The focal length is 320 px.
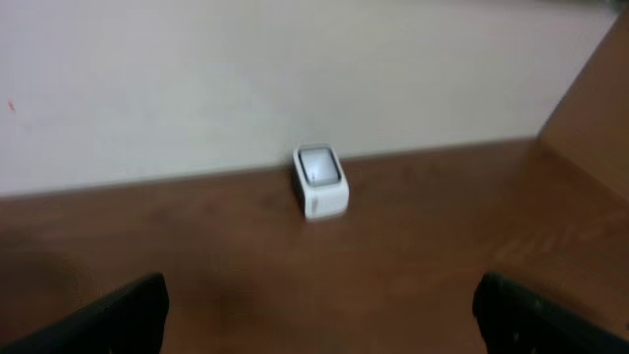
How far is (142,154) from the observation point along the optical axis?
1.902ft

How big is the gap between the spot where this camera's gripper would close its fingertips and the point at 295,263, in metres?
0.446

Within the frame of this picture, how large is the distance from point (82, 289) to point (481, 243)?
67.4 centimetres

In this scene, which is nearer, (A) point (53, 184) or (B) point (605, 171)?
(A) point (53, 184)

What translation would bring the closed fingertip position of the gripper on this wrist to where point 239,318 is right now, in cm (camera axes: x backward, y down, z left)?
(-35.4, 16.5, 10.9)

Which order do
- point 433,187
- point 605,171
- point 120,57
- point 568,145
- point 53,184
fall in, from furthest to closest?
point 568,145, point 605,171, point 433,187, point 53,184, point 120,57

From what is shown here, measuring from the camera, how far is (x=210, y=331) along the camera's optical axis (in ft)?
1.411

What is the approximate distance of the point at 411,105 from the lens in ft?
2.360

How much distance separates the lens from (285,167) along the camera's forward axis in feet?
2.291

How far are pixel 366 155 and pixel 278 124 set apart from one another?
244 millimetres

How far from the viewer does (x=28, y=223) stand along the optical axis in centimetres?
50.8

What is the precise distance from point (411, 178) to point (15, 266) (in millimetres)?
721

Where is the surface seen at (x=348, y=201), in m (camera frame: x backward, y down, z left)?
(-0.651, 0.048, -0.064)

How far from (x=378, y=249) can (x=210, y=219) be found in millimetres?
304

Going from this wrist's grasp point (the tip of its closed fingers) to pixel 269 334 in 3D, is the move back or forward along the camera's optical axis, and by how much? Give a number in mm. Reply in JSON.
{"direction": "forward", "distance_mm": 344}

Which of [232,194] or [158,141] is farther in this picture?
[232,194]

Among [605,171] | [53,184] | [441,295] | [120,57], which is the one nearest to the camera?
[120,57]

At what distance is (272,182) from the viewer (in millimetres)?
659

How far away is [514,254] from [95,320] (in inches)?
27.63

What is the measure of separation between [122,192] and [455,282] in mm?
616

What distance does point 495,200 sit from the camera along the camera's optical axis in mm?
721

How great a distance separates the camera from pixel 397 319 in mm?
482

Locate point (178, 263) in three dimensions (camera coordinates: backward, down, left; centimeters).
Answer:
(-49.7, 13.4, 21.7)

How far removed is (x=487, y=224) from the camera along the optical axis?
0.660 meters

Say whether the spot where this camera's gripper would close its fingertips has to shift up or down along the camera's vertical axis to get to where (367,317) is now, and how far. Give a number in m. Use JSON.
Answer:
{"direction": "down", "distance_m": 0.176}

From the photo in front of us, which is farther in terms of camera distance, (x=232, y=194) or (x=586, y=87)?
(x=586, y=87)

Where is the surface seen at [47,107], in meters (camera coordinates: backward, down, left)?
(-0.478, -0.106, 0.408)
